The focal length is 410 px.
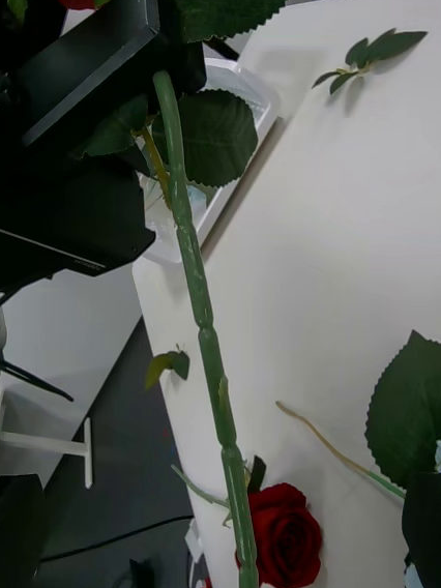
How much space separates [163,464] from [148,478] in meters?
0.16

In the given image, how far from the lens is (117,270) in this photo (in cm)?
283.3

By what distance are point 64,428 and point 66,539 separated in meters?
0.82

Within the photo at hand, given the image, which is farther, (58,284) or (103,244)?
(58,284)

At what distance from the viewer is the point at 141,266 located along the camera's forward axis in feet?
3.56

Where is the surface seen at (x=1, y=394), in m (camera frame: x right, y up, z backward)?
(-1.604, -0.739, -2.955)

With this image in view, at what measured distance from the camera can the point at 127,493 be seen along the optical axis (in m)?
2.40

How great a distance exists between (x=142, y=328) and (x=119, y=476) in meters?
1.01

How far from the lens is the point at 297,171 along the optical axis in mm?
611

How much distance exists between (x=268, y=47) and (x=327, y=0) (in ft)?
0.56

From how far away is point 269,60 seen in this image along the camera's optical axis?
0.82 metres

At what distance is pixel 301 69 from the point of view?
27.58 inches

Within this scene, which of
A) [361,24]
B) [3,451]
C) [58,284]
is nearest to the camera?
[361,24]

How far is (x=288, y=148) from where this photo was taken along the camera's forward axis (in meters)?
0.66

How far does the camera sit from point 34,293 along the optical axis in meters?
2.71

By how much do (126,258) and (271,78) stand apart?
30.12 inches

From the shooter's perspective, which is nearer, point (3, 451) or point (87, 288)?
point (87, 288)

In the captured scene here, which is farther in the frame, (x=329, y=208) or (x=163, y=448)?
(x=163, y=448)

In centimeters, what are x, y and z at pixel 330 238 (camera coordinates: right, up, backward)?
(13.6, 6.9, -50.3)

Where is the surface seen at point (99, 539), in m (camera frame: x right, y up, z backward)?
(-0.739, -1.508, -2.494)

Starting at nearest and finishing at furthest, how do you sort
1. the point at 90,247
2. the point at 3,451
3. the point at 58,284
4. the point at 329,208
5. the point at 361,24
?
the point at 90,247
the point at 329,208
the point at 361,24
the point at 58,284
the point at 3,451

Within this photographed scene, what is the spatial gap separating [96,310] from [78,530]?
154.1cm

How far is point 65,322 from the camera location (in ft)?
9.50
